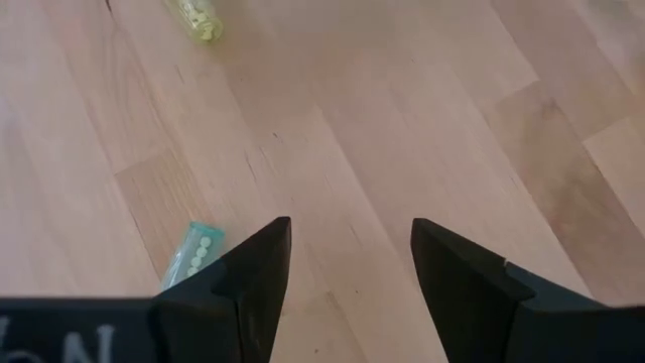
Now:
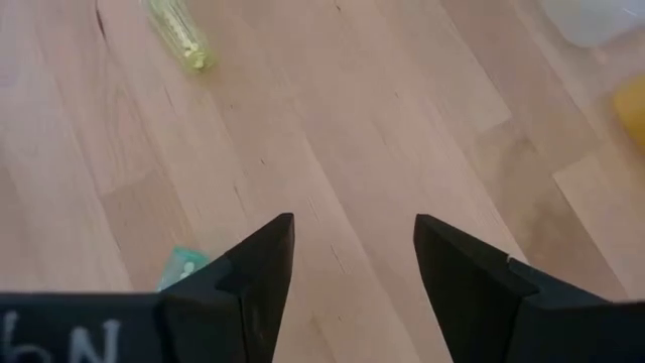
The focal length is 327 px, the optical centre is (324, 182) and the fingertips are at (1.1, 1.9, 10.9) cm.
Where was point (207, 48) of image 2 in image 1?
[214, 18]
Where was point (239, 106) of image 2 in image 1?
[250, 77]
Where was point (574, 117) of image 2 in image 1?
[608, 78]
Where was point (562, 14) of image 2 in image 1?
out of view
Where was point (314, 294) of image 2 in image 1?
[331, 270]
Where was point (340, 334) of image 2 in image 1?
[357, 308]
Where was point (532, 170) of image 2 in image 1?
[559, 137]
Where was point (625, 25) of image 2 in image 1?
out of view
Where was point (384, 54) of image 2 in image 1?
[398, 18]
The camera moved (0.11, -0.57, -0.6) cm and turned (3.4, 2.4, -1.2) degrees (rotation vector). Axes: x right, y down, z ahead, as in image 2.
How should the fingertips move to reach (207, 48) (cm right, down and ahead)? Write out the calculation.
Match in image 1: (214, 18)
Lens distortion: small, but there's too little parallax to triangulate reliably
Depth by eye ~ 23.9 cm
Right of the camera ~ -8.7 cm
Down from the camera ~ -9.9 cm
From the fingertips = (right, down, depth) - fingertips = (-8.7, -9.9, 23.9) - (1.1, 1.9, 10.9) = (-9.8, -11.8, 13.0) cm
Between the fingers? no
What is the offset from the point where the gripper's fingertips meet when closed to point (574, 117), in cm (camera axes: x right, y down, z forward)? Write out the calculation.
Match in image 1: (608, 78)
Lens distortion: small
Without the rotation = (608, 78) rotated by (-3.4, -2.4, 1.2) degrees = (582, 108)
Parallax in y = 108 - 117 = -9 px, too small to triangulate
Depth by eye ~ 23.9 cm
Right of the camera ~ 18.6 cm
Down from the camera ~ -4.8 cm
From the fingertips = (right, down, depth) - fingertips = (18.6, -4.8, 23.9) - (1.1, 1.9, 10.9) = (17.5, -6.7, 13.0) cm
Between the fingers? no
